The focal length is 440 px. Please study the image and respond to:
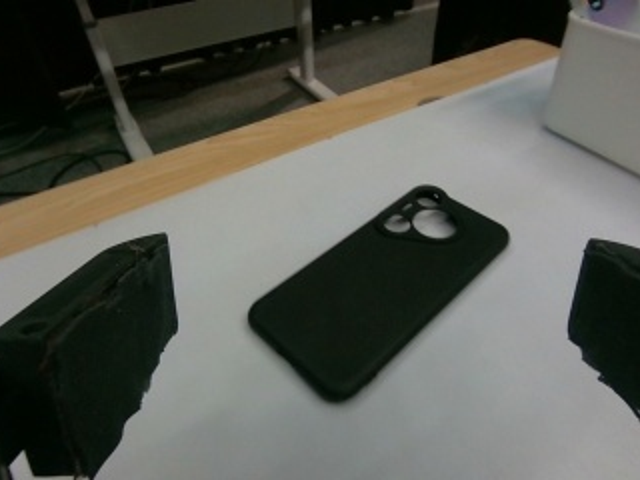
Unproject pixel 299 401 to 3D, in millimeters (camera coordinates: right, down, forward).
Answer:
(-10, 78, 211)

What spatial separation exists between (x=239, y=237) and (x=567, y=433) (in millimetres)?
216

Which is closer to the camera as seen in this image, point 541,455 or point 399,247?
point 541,455

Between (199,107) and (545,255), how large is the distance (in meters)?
1.724

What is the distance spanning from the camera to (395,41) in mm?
2233

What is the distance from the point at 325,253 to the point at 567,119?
0.248m

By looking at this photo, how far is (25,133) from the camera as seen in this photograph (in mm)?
1640

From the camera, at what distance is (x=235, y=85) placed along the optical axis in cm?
190.8

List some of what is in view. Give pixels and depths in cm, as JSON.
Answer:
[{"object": "black phone case", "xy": [379, 287], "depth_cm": 24.8}]

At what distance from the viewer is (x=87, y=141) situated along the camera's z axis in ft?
5.262

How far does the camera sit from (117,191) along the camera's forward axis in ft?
1.195

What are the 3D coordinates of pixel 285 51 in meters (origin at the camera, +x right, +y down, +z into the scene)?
(-0.173, -0.941, 2.164)

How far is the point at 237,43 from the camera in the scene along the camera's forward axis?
6.798ft

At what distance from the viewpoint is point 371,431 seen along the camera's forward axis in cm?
19.9

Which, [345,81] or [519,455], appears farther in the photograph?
[345,81]

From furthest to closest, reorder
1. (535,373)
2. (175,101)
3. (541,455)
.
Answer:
(175,101) > (535,373) > (541,455)

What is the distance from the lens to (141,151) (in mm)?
1503
